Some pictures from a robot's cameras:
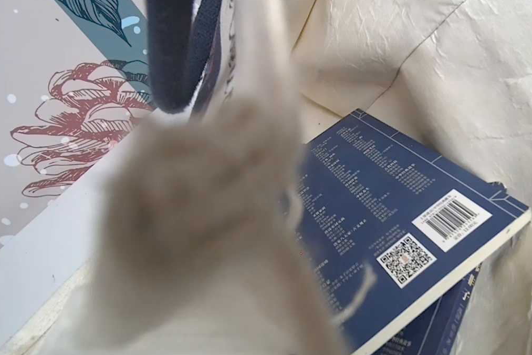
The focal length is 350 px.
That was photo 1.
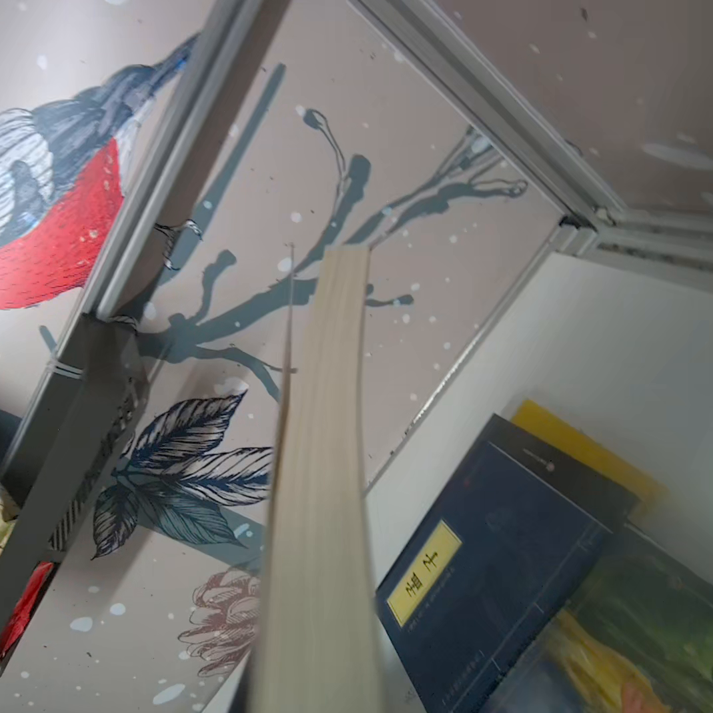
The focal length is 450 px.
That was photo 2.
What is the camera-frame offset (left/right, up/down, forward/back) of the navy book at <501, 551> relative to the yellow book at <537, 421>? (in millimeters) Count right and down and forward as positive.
(-65, 90, -70)

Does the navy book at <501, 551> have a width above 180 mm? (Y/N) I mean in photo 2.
N

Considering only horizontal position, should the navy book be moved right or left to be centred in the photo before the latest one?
left

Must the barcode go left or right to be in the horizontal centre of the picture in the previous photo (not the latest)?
left

